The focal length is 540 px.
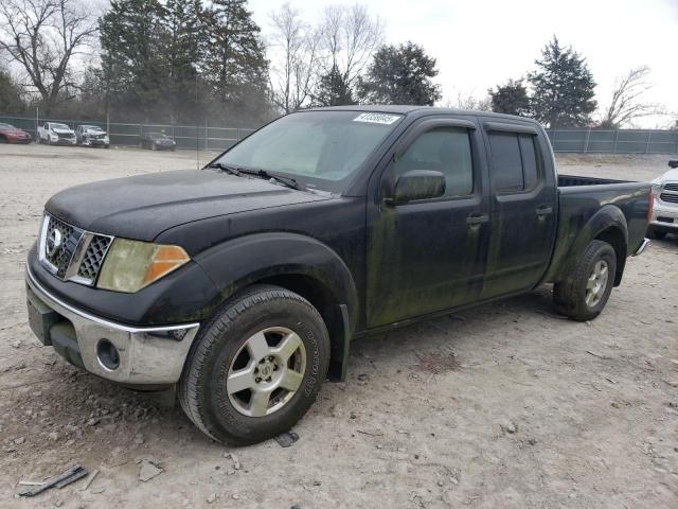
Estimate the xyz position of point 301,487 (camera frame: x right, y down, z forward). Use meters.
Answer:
(-0.18, 1.10, 2.55)

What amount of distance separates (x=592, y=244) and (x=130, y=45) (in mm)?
51215

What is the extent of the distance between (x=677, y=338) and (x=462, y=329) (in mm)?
1969

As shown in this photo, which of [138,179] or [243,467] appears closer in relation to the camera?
[243,467]

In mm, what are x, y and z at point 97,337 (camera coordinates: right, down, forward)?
(-1094, 378, 2451)

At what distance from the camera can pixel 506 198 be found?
13.1ft

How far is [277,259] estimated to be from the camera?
271 cm

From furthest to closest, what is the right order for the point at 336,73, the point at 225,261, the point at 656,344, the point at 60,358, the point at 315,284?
1. the point at 336,73
2. the point at 656,344
3. the point at 60,358
4. the point at 315,284
5. the point at 225,261

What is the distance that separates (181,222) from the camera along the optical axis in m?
2.50

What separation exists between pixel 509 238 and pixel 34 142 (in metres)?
43.0

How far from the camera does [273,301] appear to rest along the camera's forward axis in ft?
8.91

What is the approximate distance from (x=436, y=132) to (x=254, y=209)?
1.52m

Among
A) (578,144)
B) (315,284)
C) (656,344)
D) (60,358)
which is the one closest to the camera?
(315,284)

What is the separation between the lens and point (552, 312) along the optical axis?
5.34m

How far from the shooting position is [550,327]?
4.93 m

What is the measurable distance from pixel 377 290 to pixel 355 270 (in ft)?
0.76

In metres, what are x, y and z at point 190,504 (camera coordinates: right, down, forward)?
(-0.66, 1.11, 2.39)

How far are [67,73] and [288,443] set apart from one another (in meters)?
55.0

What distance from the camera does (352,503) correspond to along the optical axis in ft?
8.09

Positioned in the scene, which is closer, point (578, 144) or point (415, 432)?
point (415, 432)

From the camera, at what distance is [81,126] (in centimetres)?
3784

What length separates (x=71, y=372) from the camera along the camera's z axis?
3.45 m
